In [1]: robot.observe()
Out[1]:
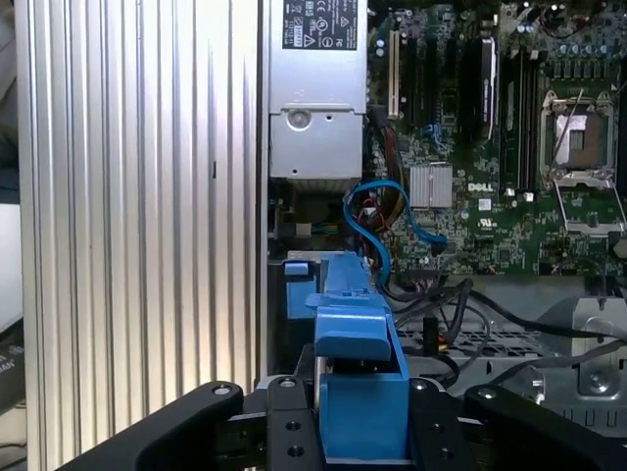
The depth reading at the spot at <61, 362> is 0.43 metres.
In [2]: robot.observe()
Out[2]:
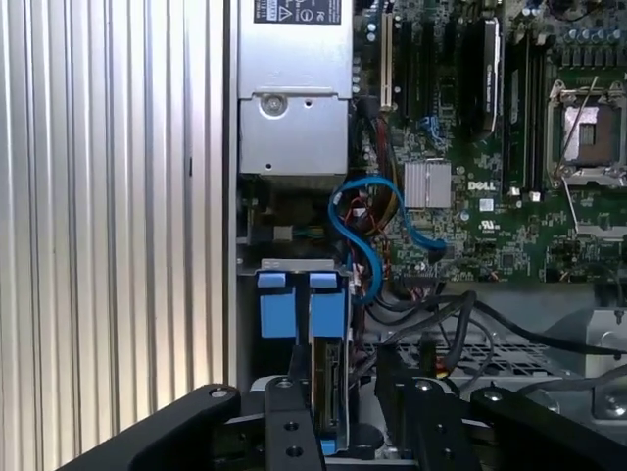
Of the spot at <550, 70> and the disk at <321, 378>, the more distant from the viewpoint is the spot at <550, 70>.
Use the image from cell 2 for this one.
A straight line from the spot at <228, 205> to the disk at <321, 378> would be 0.12 metres long.
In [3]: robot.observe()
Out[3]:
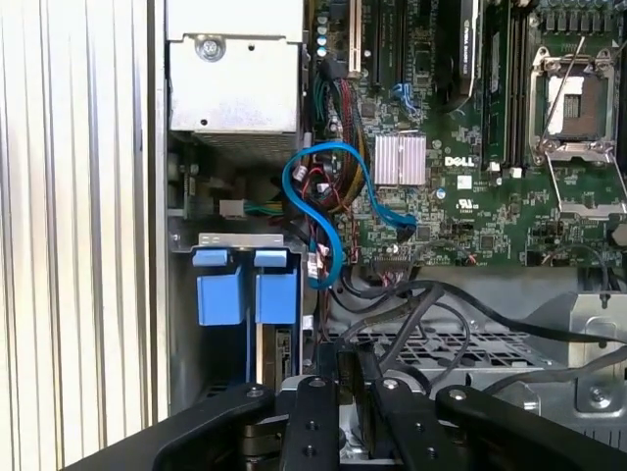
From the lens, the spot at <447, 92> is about 0.29 metres away.
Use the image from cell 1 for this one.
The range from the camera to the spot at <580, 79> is 0.40 metres.
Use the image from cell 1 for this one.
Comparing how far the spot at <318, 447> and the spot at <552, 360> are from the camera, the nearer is the spot at <318, 447>.
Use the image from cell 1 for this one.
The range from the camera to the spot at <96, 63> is 0.42 metres.
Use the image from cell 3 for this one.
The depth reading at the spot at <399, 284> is 0.34 metres.
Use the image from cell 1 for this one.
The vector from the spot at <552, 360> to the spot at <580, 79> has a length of 0.30 metres.
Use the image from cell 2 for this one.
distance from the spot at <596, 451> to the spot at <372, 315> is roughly 0.30 metres
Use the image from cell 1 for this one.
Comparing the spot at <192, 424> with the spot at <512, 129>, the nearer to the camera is the spot at <192, 424>.
